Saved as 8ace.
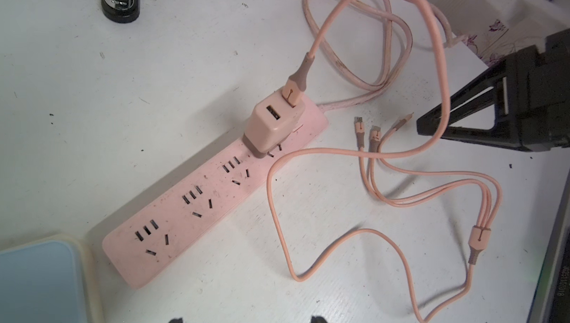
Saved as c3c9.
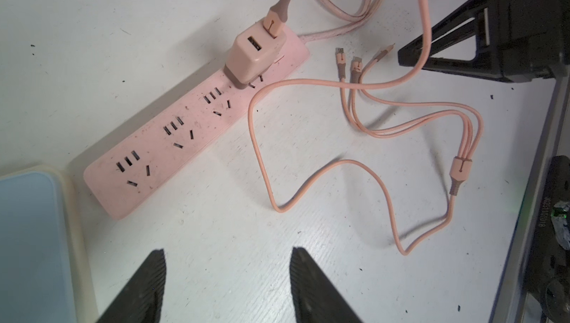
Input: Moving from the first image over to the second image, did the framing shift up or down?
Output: Down.
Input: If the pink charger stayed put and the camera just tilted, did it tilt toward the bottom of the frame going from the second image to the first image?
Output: No.
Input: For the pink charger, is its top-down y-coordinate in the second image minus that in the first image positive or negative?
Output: Negative.
